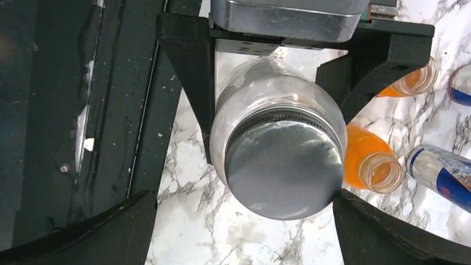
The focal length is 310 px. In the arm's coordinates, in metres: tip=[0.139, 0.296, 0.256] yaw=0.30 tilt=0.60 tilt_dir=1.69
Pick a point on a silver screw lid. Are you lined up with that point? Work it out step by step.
Silver screw lid: pixel (281, 165)
Spot straight below the gripper: (243, 195)
Error right in the picture ≈ 0.017 m
Error up in the picture ≈ 0.017 m
Picture right, in the arm's axes = (cos(yaw), sin(yaw)) = (cos(0.30), sin(0.30)) = (0.955, 0.296)
Picture up, in the arm's axes = (-sin(yaw), cos(yaw)) = (-0.296, 0.955)
Move = error right * picture right + error up * picture up = 0.017 * (0.955, 0.296) + 0.017 * (-0.296, 0.955) = (0.011, 0.021) m
Target = tip + move = (0.139, 0.296) + (0.011, 0.021) = (0.150, 0.317) m
Length of the move = sqrt(0.011^2 + 0.021^2) = 0.024 m
Lined up (within 0.02 m)? 0.024 >= 0.02, so no
